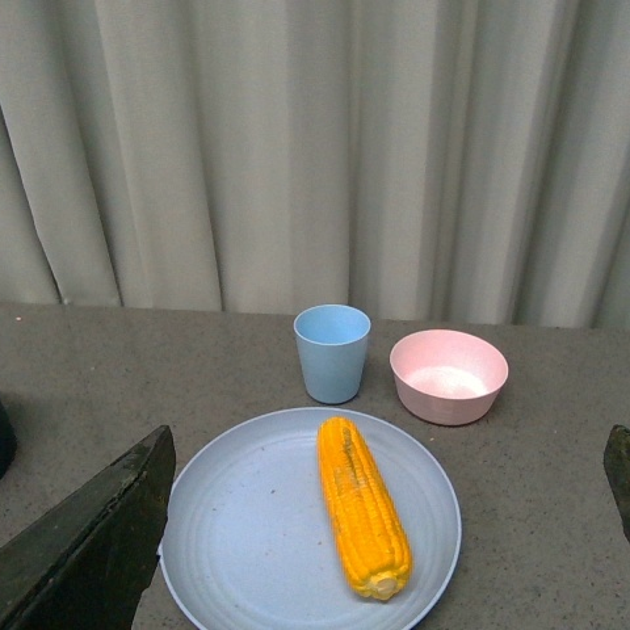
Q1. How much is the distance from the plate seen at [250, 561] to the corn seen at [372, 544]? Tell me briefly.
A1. 10.2 centimeters or so.

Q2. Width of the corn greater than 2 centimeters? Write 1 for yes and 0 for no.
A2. 1

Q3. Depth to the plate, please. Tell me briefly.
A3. Roughly 38.8 centimeters from the viewpoint.

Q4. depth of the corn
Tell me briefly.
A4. Around 34.8 centimeters.

